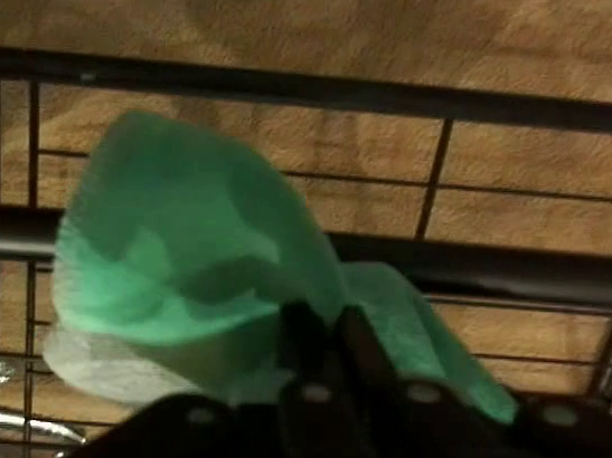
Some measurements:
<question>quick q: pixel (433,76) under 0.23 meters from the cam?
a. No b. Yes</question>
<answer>a</answer>
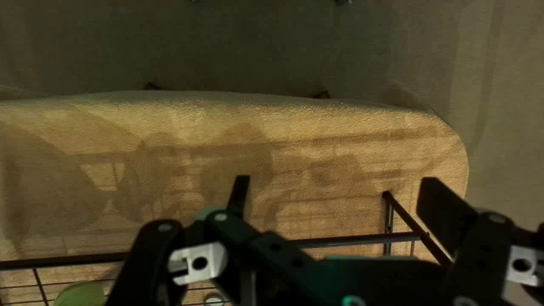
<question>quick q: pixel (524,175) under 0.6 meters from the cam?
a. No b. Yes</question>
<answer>a</answer>
